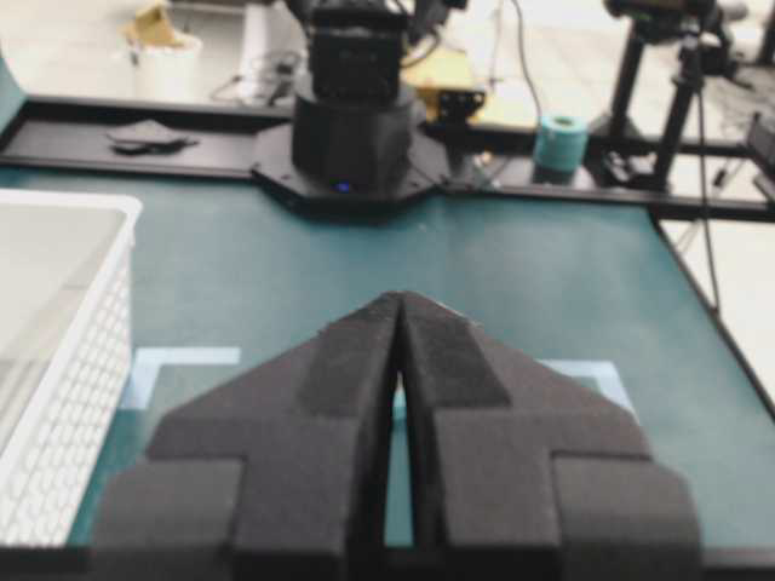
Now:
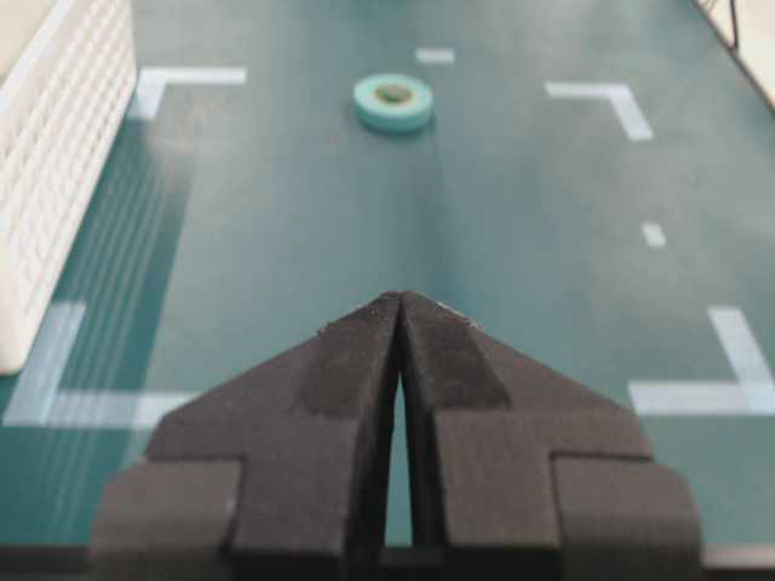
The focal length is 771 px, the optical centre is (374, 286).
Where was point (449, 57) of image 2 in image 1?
hidden
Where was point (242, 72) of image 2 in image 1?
[236, 351]
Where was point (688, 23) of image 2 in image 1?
[670, 287]
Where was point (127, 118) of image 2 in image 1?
[121, 406]
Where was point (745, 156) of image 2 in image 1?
[731, 448]
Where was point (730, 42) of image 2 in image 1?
[712, 305]
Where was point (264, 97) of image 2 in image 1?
hidden
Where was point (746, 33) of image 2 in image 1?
[727, 298]
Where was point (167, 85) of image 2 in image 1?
[161, 368]
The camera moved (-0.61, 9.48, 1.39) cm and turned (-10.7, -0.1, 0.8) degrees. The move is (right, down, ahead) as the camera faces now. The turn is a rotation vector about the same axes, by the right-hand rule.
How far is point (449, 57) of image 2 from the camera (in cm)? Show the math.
Match in image 1: hidden, so can't triangulate
Depth by eye ≈ 57.9 cm
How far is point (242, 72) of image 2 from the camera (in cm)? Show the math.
Match in image 1: (236, 351)
Lens distortion: small
With the camera's turn undone = (236, 351) rotated by (10.7, 0.1, -0.8) degrees = (237, 209)
Shift in y = 209 - 72 = 137 px
Pixels from centre = 209 - 286 = -77 px
Depth = (focal length × move down - pixels from centre × move ahead) / shift = (771 × 9.48 - (-77) × 1.39) / 137 = (7309.08 - (-107.03)) / 137 = 7416.11 / 137 = 54.1 cm
